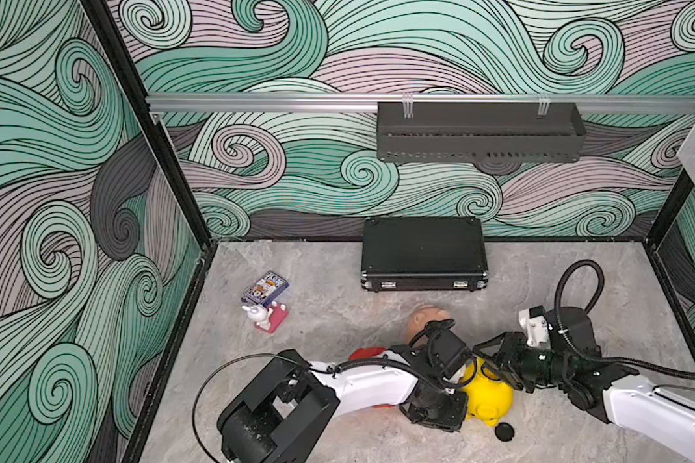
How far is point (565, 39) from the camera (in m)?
0.892
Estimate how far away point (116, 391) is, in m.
0.909
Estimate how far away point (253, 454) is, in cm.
49.1
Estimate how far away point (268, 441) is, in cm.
49.6
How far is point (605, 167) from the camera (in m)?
1.122
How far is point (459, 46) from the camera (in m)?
0.904
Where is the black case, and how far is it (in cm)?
(409, 253), 116.4 cm
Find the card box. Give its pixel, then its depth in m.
(270, 284), 1.122 m
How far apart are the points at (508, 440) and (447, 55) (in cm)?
74.8
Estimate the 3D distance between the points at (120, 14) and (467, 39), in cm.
63.4
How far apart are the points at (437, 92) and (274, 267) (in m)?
0.567
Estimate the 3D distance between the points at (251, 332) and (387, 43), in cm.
66.8
